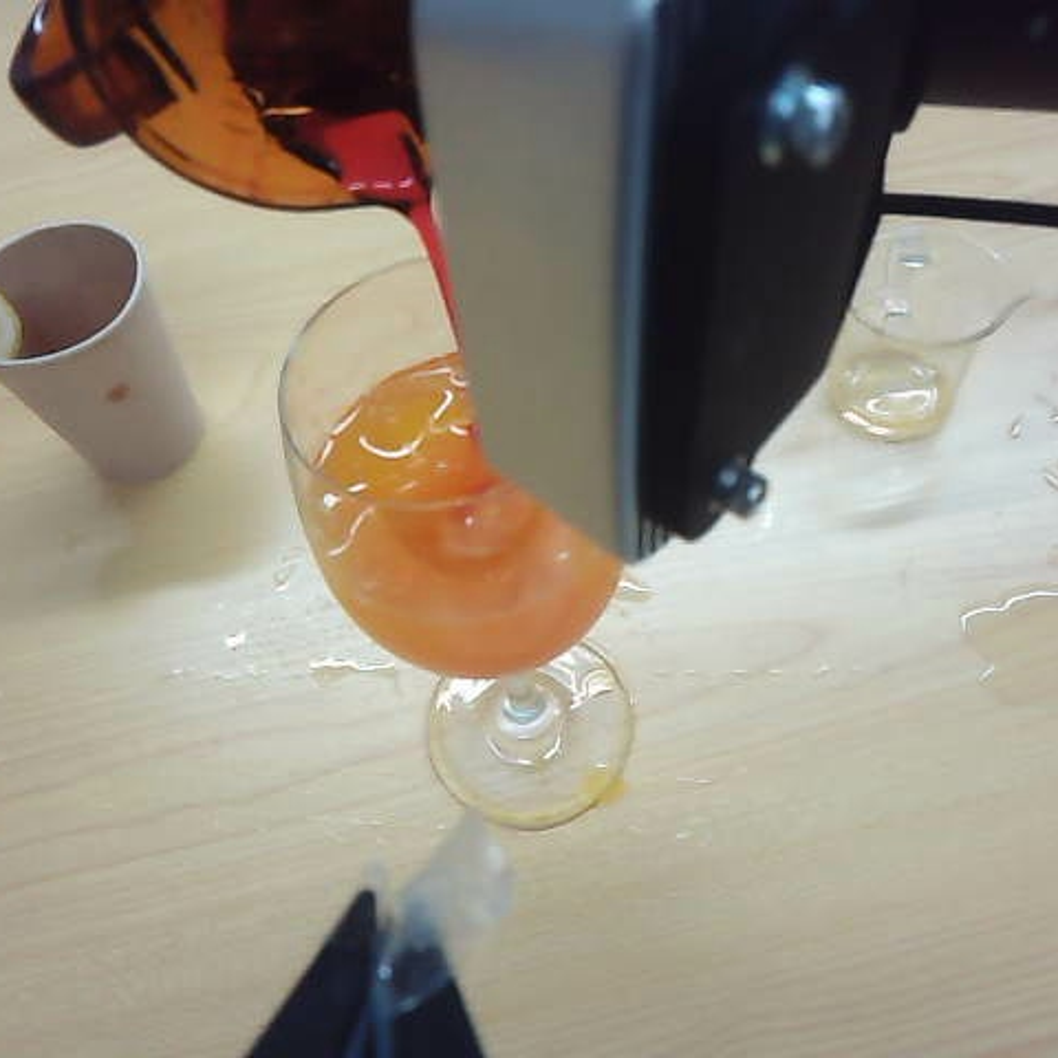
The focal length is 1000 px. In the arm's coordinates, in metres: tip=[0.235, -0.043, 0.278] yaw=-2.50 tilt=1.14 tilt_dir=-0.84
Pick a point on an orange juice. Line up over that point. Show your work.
Orange juice: at (466, 541)
Spot straight below the gripper: below the picture
Error right in the picture ≈ -0.007 m
Error up in the picture ≈ 0.090 m
Picture right, in the arm's axes = (cos(yaw), sin(yaw)) = (cos(-2.50), sin(-2.50)) = (-0.801, -0.598)
Picture up, in the arm's axes = (-sin(yaw), cos(yaw)) = (0.598, -0.801)
Move = error right × picture right + error up × picture up = -0.007 × (-0.801, -0.598) + 0.090 × (0.598, -0.801) = (0.059, -0.068) m
Goal = tip + move = (0.235, -0.043) + (0.059, -0.068) = (0.294, -0.111) m
Length of the move = √(0.059² + (-0.068)²) = 0.090 m
Already lined up (within 0.02 m)? 0.090 ≥ 0.02, so no
